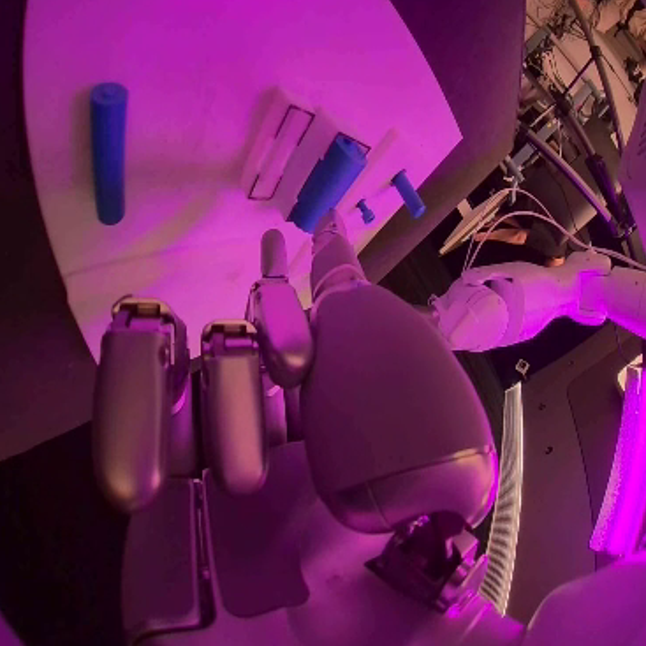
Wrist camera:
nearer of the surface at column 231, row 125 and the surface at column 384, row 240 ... surface at column 231, row 125
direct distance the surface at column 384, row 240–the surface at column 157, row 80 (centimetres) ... 45.1
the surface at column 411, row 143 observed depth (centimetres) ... 20.0
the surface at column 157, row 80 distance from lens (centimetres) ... 5.8
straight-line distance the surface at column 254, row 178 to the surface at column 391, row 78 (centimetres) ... 10.9
